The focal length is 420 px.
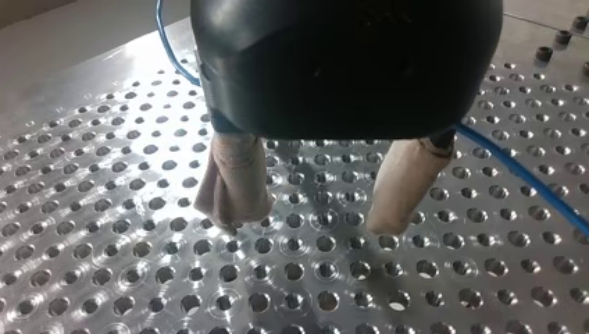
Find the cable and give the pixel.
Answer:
(536, 184)

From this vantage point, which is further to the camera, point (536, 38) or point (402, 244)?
point (536, 38)

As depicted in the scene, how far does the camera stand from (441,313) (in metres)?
0.166

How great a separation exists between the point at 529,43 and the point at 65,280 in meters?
0.326

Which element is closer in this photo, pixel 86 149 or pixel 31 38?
pixel 86 149

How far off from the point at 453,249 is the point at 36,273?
0.187 meters

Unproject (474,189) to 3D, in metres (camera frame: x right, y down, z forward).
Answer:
(0.087, 0.005, 0.210)

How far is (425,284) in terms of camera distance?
17.5cm

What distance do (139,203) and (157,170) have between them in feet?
0.082

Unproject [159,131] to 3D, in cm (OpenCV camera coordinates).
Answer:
(-8.6, -3.0, 26.0)

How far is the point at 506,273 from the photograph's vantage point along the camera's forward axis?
17.6 centimetres

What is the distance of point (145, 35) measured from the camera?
1.166ft

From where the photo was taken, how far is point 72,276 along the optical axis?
189 mm

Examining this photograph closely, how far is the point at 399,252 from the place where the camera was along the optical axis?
18.7 centimetres

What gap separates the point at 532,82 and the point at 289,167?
0.169m

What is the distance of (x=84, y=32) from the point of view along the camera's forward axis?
36.4 cm

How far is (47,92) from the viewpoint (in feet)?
0.976

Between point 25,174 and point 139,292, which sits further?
point 25,174
